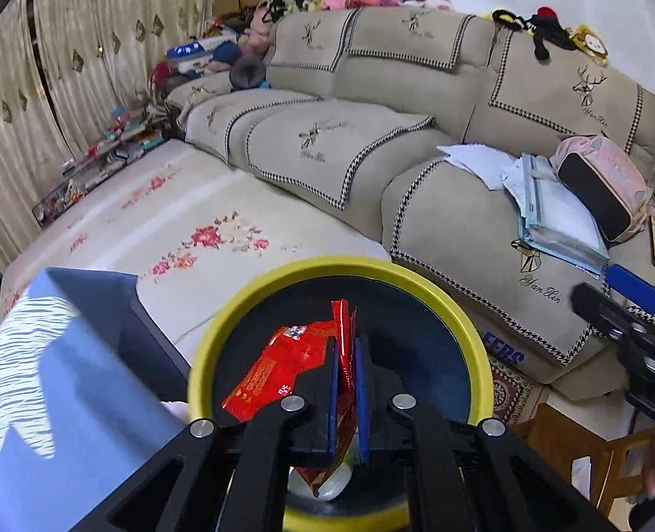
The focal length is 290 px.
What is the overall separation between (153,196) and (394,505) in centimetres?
159.3

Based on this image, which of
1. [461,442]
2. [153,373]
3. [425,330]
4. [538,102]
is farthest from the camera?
[538,102]

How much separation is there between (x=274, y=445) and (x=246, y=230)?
103.0 centimetres

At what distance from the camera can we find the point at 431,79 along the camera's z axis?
0.958 meters

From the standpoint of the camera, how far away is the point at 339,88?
128.7 centimetres

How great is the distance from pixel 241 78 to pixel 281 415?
197.3 cm

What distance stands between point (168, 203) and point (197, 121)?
0.545 metres

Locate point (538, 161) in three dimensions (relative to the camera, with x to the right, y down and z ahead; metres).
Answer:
(0.623, -0.324, 0.655)

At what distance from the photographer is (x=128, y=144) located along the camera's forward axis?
1647 millimetres

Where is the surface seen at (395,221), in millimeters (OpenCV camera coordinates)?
(183, -120, 763)

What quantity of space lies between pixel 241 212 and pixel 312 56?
1.019m

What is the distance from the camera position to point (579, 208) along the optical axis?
52.6 cm

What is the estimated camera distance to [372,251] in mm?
911

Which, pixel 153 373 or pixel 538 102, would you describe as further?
pixel 538 102

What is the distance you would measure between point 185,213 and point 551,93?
60.88 inches

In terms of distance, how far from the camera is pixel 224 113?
123.8 centimetres

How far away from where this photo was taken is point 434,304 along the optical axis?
9.40 inches

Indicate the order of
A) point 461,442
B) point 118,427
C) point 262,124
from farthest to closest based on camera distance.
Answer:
point 262,124 > point 118,427 > point 461,442

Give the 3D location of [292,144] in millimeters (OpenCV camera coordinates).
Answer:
(-126, -427, 952)

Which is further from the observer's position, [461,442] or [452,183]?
[452,183]

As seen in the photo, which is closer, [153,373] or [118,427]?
[118,427]

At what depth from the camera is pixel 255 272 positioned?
894mm

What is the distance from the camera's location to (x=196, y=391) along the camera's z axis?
0.618 feet
